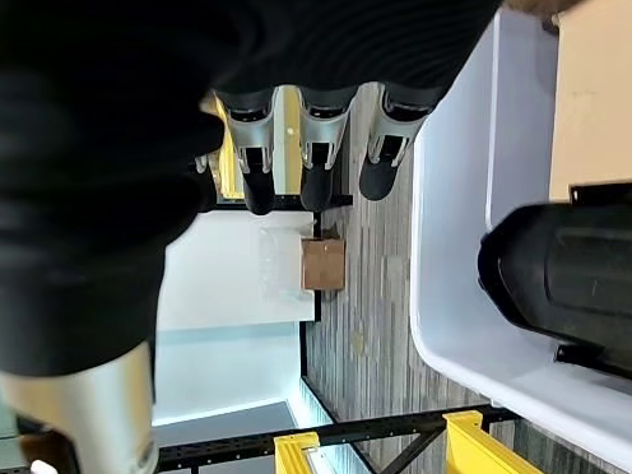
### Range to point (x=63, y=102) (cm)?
5

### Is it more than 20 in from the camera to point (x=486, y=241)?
no

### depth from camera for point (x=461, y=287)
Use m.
0.43

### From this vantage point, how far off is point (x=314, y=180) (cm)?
18

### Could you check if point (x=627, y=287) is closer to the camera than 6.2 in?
no

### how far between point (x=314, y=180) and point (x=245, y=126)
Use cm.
5

